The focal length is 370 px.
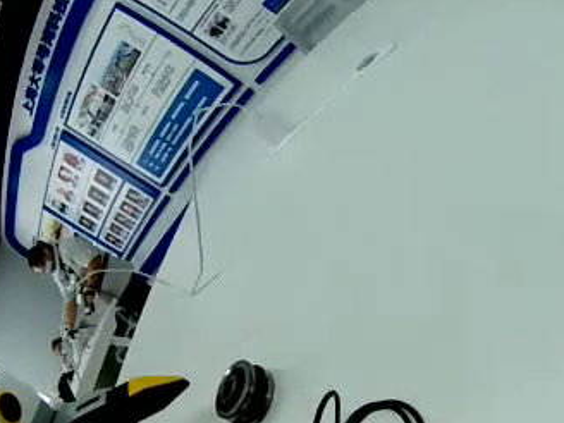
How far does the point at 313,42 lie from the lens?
98.3 cm

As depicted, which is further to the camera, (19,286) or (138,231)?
(19,286)

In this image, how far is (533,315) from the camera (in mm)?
102

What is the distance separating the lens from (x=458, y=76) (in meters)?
0.24

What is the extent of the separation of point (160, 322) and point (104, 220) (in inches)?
120.44

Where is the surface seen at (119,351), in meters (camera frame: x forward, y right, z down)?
(1.961, -1.017, 0.813)

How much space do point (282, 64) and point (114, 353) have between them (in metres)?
2.04

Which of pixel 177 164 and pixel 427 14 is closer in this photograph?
pixel 427 14

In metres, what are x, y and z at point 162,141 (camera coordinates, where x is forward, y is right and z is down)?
(2.614, -0.893, -0.541)

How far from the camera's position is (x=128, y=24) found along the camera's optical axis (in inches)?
79.62

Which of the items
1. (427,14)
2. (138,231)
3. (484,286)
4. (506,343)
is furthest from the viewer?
(138,231)

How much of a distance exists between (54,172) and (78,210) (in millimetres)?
470

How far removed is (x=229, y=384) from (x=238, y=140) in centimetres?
84.2

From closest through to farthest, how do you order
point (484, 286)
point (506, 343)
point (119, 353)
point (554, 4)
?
1. point (506, 343)
2. point (484, 286)
3. point (554, 4)
4. point (119, 353)

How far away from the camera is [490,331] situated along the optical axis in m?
0.11

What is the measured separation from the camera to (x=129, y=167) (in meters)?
2.79

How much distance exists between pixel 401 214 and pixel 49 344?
4.52 metres

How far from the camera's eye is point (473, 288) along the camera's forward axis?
133mm

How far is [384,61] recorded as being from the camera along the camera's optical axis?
1.361 feet

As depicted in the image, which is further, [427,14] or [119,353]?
[119,353]

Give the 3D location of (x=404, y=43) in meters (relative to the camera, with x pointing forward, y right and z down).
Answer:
(0.394, 0.142, -0.210)

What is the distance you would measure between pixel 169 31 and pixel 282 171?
6.773ft

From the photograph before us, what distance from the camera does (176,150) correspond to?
2658 mm
